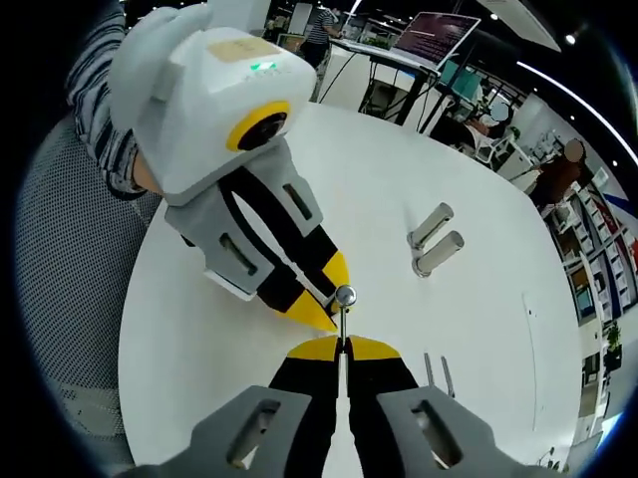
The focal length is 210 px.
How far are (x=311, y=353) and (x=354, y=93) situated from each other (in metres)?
1.960

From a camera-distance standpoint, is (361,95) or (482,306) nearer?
(482,306)

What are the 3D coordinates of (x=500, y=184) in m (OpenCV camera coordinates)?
(0.564, -0.197, 0.516)

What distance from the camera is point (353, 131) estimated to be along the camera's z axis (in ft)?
1.185

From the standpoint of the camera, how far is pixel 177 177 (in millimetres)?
57

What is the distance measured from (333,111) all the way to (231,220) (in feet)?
1.350

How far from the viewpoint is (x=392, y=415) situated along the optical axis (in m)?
0.043

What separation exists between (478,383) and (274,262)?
265 millimetres

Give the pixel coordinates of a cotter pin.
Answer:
[342,329]

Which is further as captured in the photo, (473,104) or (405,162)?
(473,104)

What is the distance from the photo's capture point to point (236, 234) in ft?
0.334

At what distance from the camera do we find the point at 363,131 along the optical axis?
37.4 centimetres

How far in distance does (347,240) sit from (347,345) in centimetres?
13.0

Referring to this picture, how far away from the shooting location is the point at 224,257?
0.097 metres

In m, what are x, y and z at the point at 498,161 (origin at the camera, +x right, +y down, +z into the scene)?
(2.680, -1.314, 2.403)

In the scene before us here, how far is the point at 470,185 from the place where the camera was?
39.9cm

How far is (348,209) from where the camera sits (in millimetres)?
246

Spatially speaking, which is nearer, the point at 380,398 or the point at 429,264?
the point at 380,398
